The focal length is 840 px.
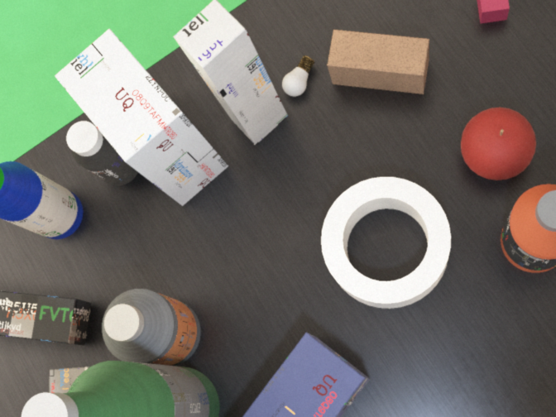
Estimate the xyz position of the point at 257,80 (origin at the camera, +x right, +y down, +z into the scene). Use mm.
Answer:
(-17, -110, 726)

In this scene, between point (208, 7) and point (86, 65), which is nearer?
point (208, 7)

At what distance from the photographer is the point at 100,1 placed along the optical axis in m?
1.857

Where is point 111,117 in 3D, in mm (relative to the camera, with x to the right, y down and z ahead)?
(-136, -75, 687)

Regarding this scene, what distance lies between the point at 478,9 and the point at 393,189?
212mm

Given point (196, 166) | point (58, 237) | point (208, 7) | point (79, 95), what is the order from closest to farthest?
point (208, 7), point (79, 95), point (196, 166), point (58, 237)

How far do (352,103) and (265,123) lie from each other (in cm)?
9.1

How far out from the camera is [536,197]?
674 millimetres

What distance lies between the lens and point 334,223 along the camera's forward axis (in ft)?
2.503

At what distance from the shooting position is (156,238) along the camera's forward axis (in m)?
0.838

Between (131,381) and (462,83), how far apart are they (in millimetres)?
433

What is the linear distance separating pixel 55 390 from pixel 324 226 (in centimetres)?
29.4

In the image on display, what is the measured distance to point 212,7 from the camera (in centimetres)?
64.6

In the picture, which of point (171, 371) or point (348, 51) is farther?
point (348, 51)

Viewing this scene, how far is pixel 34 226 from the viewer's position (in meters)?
0.790

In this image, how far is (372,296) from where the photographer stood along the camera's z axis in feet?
2.441

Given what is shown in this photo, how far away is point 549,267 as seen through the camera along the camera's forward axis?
2.454 ft
